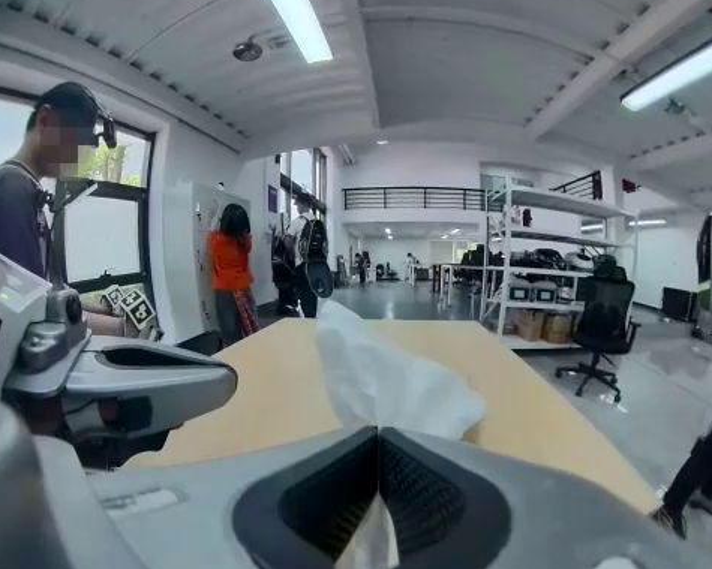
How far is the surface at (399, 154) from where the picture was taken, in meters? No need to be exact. 5.2 m
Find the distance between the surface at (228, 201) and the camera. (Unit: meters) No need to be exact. 2.1 m
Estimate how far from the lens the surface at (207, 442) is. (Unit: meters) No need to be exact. 0.3 m
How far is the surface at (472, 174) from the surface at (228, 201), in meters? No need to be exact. 5.4 m
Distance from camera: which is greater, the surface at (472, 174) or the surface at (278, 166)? The surface at (472, 174)
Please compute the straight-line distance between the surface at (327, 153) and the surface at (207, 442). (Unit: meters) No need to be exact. 6.3 m
